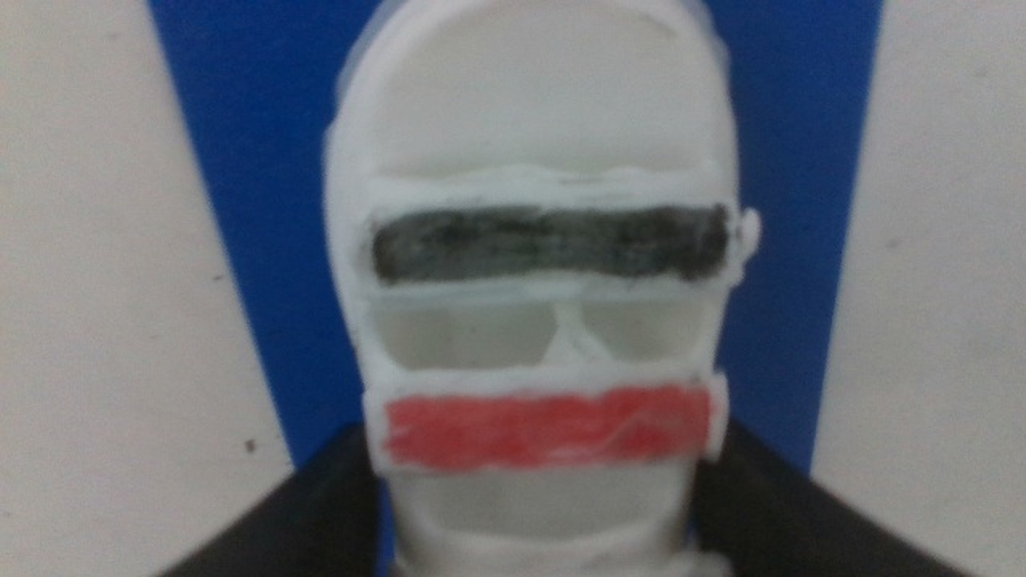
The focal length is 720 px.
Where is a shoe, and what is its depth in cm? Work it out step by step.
Pixel: (545, 305)
Edges: (339, 288), (733, 288)
Apparent span = 733 - 339 = 394 px
Actual span ≈ 5.3 cm
Distance from the camera = focal length × actual span / apparent span = 720 × 5.3 / 394 = 9.7 cm
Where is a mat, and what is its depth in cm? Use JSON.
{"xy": [241, 191], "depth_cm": 11.8}
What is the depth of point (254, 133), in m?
0.114
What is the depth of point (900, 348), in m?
0.150
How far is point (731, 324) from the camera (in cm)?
14.1
